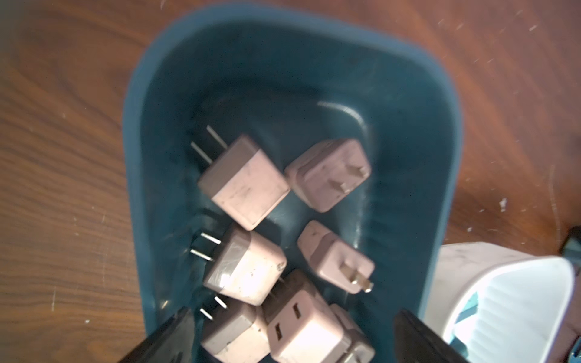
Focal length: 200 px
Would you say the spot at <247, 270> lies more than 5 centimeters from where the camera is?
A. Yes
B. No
A. Yes
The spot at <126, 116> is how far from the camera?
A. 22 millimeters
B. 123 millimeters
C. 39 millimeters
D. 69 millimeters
D. 69 millimeters
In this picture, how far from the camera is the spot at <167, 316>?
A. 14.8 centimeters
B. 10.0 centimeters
B. 10.0 centimeters
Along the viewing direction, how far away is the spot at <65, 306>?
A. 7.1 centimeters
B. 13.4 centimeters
B. 13.4 centimeters
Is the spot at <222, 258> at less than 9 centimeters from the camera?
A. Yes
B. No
B. No
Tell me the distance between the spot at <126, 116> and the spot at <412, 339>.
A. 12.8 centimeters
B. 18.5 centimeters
A. 12.8 centimeters
